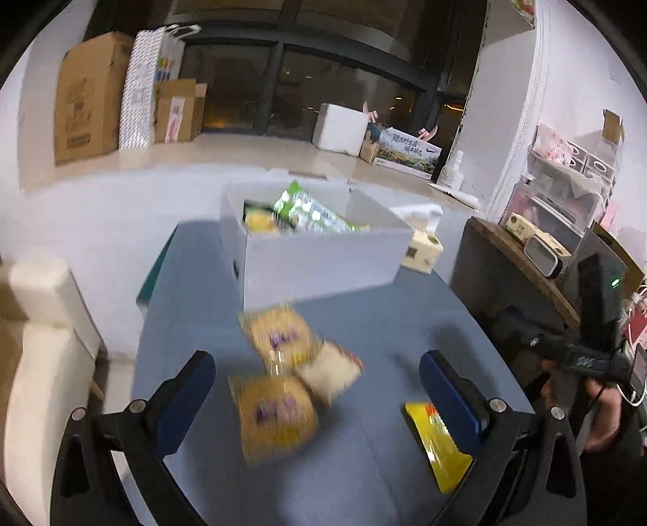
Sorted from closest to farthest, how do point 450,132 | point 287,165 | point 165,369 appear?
1. point 165,369
2. point 287,165
3. point 450,132

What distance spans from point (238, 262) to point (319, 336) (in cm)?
14.5

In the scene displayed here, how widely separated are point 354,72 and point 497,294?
4.310 ft

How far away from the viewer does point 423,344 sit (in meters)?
0.357

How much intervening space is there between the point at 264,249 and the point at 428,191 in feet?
2.060

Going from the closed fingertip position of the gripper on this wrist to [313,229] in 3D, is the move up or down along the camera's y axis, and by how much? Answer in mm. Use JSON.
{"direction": "up", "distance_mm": 120}

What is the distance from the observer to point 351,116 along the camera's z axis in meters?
0.747

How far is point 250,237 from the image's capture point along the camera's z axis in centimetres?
26.2

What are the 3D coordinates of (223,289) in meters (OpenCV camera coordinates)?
(-0.142, 0.015, 0.353)

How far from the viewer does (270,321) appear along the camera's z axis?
11.94 inches

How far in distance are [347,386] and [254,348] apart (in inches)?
4.80

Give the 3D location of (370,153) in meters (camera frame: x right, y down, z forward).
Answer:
(0.183, -0.447, 0.783)

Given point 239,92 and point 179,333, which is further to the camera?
point 239,92

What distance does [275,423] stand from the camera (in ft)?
0.668

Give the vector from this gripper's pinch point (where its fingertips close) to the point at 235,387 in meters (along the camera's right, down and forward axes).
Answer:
(-0.087, 0.077, 0.102)

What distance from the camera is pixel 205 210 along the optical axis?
0.487m

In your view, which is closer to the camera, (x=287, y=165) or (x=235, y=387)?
(x=235, y=387)

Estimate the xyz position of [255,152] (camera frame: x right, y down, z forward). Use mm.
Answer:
(-166, -335, 579)

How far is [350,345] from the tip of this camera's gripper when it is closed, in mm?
208

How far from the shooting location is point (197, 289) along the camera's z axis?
0.340 m

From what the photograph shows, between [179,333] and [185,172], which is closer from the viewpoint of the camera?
[179,333]

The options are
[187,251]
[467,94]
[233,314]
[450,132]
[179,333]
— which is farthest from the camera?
[450,132]

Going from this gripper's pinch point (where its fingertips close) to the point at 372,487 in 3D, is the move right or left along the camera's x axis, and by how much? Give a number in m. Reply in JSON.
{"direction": "right", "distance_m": 0.054}

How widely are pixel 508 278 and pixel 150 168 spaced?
4.969 feet

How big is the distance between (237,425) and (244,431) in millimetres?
23

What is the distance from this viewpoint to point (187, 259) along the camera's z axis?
0.386 meters

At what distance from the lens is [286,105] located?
2.713 feet
